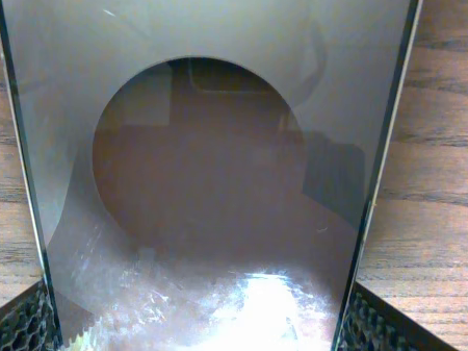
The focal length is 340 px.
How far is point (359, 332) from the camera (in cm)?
7.9
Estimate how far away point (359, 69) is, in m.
0.072
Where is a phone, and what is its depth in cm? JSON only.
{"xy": [204, 103], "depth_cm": 7.3}
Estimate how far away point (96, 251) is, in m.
0.086
